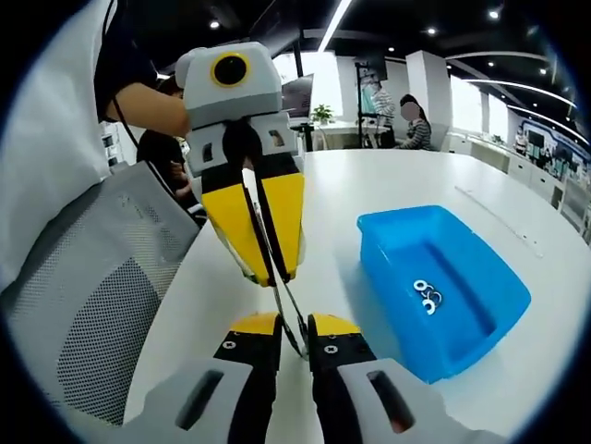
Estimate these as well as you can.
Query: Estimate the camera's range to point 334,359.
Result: 6.3 centimetres
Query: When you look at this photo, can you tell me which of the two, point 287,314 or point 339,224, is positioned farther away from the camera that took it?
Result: point 339,224
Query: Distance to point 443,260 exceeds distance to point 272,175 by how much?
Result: 8.5 centimetres
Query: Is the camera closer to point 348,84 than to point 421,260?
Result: nope
